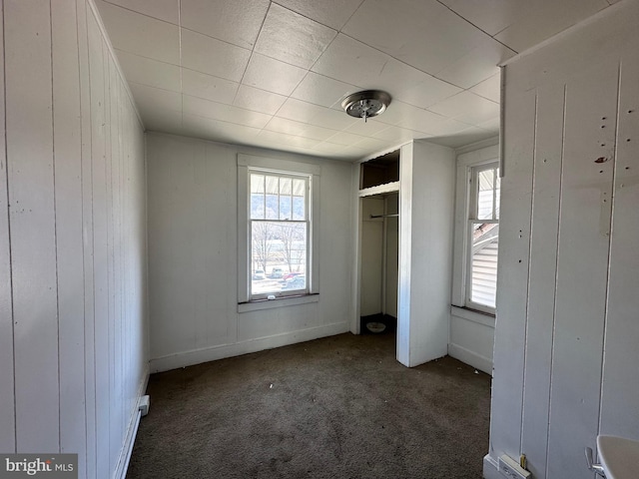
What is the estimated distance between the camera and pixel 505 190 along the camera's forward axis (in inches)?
56.9

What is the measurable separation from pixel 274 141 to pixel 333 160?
99 centimetres

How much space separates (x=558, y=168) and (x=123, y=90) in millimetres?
2486

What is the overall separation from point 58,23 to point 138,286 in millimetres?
1789

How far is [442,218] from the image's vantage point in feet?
9.51

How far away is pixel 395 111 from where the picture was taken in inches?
78.3

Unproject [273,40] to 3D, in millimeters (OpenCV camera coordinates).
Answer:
(-226, -971, 1262)

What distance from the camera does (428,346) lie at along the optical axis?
2891mm

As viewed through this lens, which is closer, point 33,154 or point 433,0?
point 33,154

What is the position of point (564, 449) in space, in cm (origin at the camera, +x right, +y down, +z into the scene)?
(116, 99, 122)

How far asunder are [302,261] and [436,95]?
7.56 feet

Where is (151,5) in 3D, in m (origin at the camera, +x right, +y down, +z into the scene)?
(-0.70, -0.97, 1.07)

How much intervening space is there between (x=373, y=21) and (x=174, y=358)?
125 inches

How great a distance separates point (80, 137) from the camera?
39.0 inches

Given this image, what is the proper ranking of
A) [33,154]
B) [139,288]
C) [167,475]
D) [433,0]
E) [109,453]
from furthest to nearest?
[139,288] → [167,475] → [109,453] → [433,0] → [33,154]

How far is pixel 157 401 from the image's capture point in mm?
2150

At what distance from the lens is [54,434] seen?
0.79 m

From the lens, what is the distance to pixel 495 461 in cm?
149

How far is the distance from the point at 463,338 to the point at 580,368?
1830 mm

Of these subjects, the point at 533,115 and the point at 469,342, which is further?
the point at 469,342

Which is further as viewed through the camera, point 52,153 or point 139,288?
point 139,288

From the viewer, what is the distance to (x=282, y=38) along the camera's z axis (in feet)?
4.09

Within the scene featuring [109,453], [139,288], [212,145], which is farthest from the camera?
[212,145]
